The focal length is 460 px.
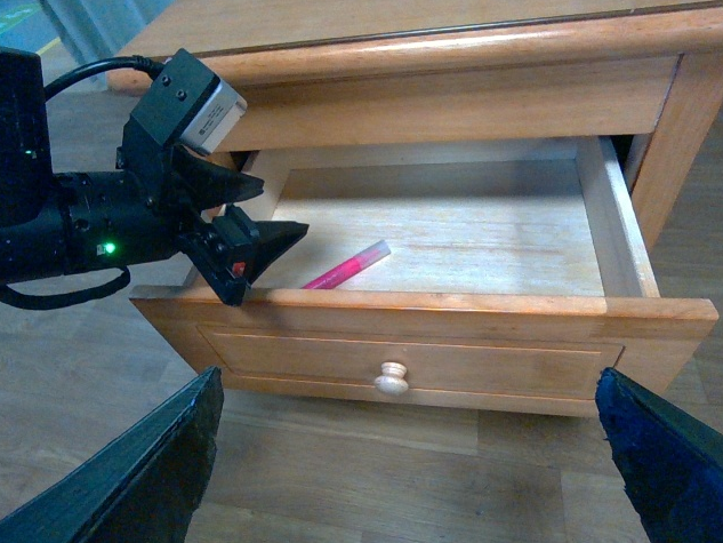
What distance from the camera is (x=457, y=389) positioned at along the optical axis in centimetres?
34.8

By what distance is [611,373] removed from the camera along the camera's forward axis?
0.314ft

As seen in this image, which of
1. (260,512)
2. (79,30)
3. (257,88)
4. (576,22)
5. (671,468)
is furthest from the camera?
(79,30)

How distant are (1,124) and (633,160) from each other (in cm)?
41.3

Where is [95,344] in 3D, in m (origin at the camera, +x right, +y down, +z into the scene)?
(-0.500, 0.138, 0.849)

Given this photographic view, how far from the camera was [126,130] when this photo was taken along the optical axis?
0.839ft

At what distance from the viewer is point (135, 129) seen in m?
0.25

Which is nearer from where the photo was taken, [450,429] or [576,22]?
[576,22]

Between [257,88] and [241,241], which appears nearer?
[241,241]

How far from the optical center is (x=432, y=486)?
1.935 feet

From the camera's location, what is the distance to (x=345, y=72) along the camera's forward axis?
331 mm

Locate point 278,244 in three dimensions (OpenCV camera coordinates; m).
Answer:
(-0.057, -0.019, 0.311)

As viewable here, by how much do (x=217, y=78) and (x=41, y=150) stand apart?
9.1cm

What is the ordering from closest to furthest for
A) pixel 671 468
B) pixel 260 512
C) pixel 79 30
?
pixel 671 468 < pixel 260 512 < pixel 79 30

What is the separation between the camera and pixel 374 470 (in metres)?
0.61

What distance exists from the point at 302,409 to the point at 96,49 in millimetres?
1516

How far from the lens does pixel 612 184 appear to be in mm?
364

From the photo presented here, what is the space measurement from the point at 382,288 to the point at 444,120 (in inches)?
6.07

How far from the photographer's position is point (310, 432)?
665mm

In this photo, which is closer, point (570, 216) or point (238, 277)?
point (238, 277)

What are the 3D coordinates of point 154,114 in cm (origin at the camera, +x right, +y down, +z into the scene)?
(-10.9, -8.3, 24.0)

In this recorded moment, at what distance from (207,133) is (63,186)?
3.15 inches

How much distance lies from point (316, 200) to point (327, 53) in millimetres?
204
